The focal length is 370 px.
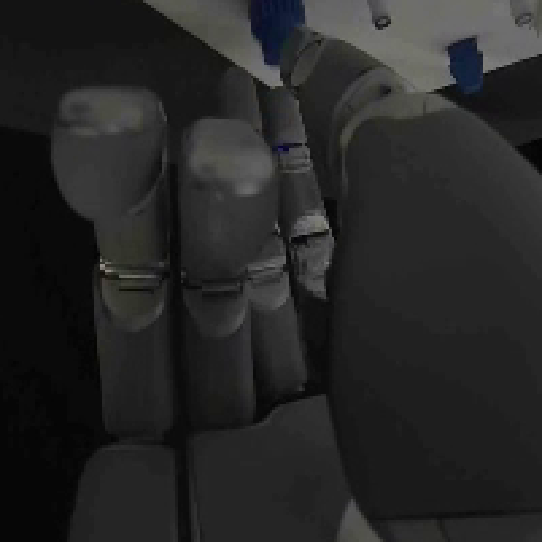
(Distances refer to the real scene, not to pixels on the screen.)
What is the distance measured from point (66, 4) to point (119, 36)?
28 millimetres

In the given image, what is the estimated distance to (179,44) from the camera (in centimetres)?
14.8

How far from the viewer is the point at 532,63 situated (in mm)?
212

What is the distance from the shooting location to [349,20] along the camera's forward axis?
0.471ft

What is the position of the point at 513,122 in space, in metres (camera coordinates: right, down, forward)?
(0.315, -0.149, 0.380)

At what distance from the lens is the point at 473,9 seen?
0.14 metres

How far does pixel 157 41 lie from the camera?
144mm

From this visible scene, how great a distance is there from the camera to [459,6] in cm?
13.6

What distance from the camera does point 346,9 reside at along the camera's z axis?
135mm

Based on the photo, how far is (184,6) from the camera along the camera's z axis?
0.12 m

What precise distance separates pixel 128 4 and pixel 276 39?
58 millimetres

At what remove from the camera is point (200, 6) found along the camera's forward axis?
123mm

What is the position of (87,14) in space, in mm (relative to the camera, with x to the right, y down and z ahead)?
(-76, -72, 119)

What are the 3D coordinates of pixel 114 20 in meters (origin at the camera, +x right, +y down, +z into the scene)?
(-0.066, -0.074, 0.124)

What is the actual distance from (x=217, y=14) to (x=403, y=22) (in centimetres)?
9.0
